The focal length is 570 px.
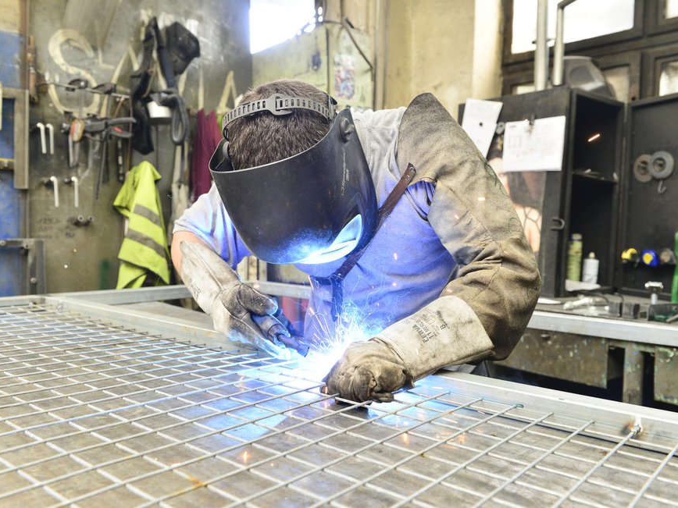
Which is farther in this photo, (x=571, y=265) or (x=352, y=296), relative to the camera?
(x=571, y=265)

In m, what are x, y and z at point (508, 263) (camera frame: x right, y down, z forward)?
(0.36, 0.02, 1.19)

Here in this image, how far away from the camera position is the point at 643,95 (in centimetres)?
327

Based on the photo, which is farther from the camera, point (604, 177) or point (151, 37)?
point (151, 37)

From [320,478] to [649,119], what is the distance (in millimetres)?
2962

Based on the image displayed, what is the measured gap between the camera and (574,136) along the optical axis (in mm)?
2944

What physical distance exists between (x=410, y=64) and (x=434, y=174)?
313cm

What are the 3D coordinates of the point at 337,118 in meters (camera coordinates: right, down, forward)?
(0.00, -0.28, 1.17)

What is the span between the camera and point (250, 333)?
1328 mm

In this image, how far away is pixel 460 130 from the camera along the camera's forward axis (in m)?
1.40

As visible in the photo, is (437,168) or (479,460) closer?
(479,460)

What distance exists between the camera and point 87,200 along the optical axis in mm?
4197

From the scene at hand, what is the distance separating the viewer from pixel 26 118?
3744mm

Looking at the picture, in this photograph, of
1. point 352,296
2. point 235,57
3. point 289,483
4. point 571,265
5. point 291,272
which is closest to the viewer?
point 289,483

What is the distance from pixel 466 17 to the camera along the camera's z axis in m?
3.76

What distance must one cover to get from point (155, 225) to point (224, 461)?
3679 mm

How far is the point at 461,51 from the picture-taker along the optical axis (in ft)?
12.5

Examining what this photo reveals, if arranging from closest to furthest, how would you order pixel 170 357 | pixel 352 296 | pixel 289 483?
pixel 289 483
pixel 170 357
pixel 352 296

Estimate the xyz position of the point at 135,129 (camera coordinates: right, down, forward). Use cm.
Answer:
(-151, -93, 419)

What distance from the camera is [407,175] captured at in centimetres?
136

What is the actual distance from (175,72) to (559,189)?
3.13 m

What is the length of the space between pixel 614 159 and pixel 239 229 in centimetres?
255

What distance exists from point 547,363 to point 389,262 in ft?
3.76
